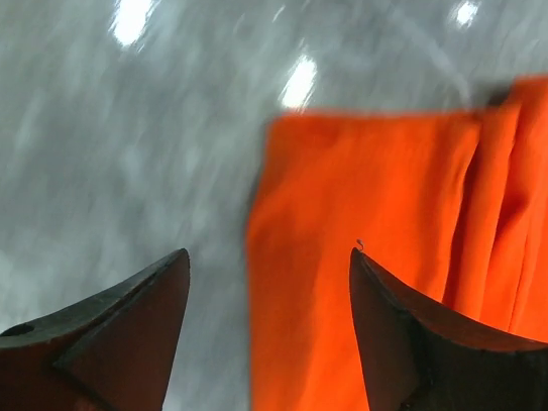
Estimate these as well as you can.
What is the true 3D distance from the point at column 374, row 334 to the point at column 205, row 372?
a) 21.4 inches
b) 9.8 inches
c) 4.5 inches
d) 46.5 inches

c

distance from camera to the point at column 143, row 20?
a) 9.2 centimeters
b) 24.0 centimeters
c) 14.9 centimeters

c

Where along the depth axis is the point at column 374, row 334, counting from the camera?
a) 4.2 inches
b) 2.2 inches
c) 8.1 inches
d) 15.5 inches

a

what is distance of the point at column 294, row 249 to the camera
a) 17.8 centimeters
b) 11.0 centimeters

a

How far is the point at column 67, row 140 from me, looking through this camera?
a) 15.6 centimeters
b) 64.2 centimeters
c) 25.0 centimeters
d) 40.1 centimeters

a

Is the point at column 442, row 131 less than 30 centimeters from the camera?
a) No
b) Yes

b

